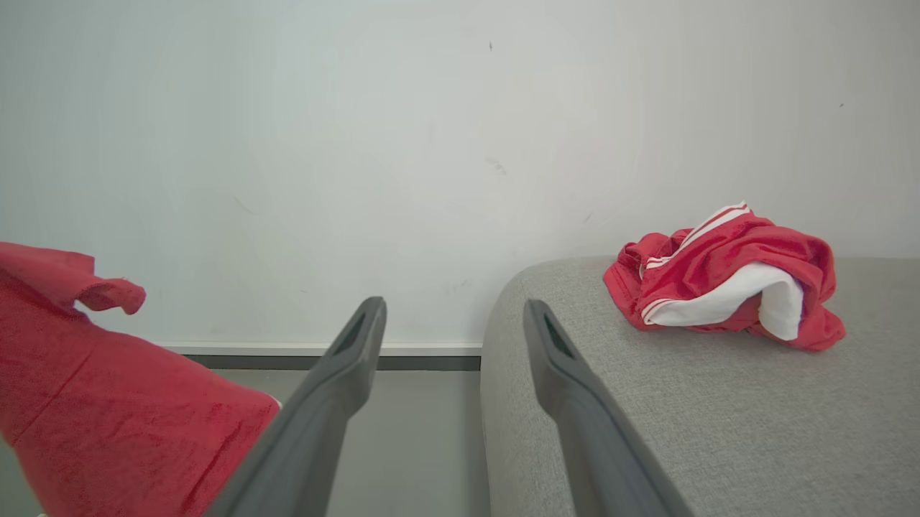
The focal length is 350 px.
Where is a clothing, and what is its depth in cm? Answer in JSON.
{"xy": [736, 275], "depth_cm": 24.4}
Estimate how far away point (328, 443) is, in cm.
7.1
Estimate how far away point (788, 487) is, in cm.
19.0
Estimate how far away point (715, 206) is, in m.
0.579
